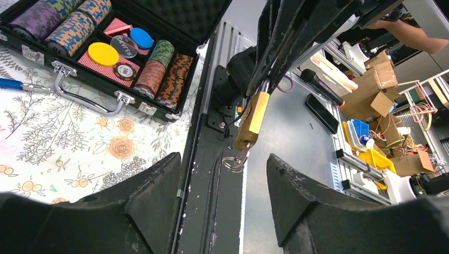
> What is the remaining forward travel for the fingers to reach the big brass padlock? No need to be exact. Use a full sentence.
The big brass padlock lies ahead of the gripper tips, along the gripper axis, by 2 centimeters.
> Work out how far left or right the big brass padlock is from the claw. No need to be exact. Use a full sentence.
Measured sideways from the fingers, the position of the big brass padlock is 2 centimeters to the right.
